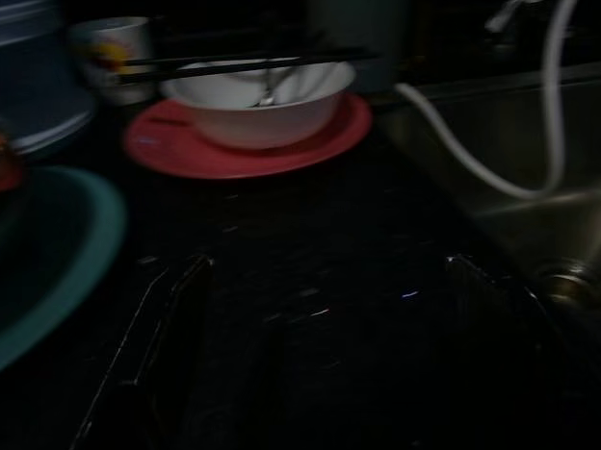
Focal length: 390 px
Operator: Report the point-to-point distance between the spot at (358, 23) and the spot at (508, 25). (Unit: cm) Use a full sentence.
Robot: A string stretched from the spot at (358, 23) to the spot at (508, 25) would measure 27.2 centimeters.
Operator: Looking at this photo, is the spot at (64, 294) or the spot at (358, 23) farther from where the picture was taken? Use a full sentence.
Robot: Measured from the camera, the farther of the spot at (64, 294) and the spot at (358, 23) is the spot at (358, 23).
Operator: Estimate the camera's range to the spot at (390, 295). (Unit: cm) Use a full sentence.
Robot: The spot at (390, 295) sits 20.8 centimeters from the camera.
